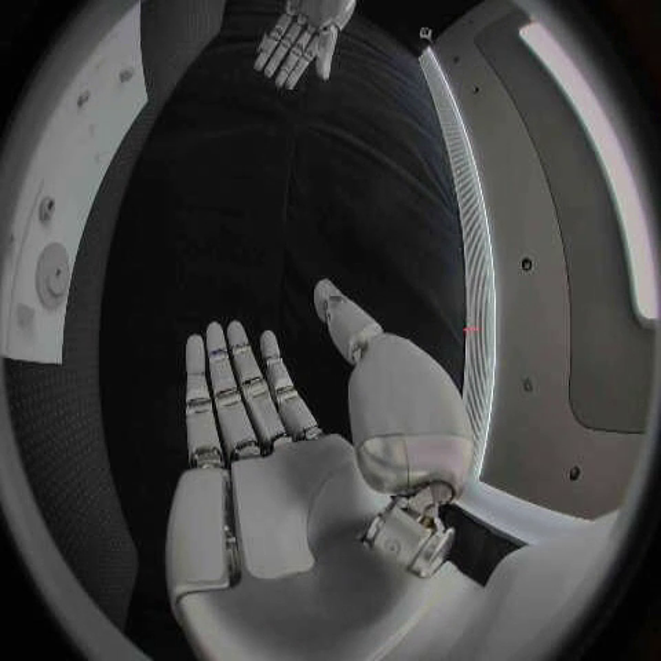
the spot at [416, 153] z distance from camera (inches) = 38
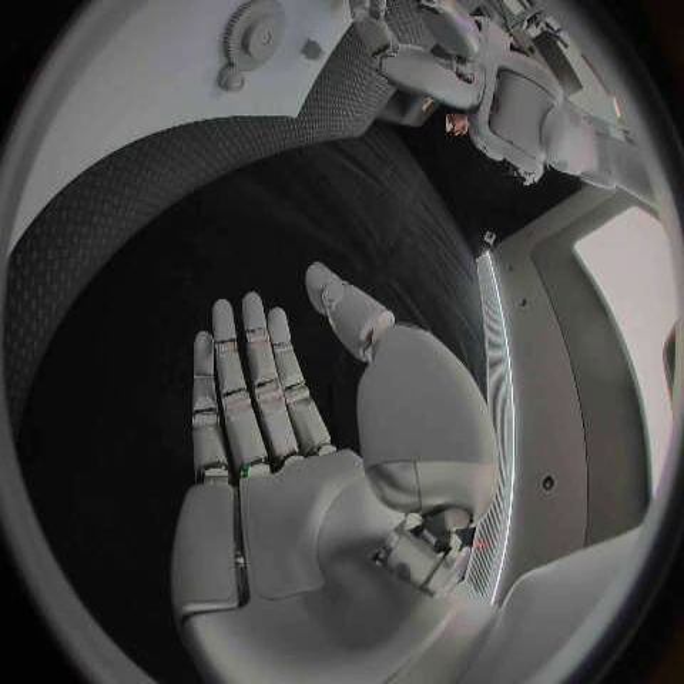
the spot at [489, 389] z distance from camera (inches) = 60
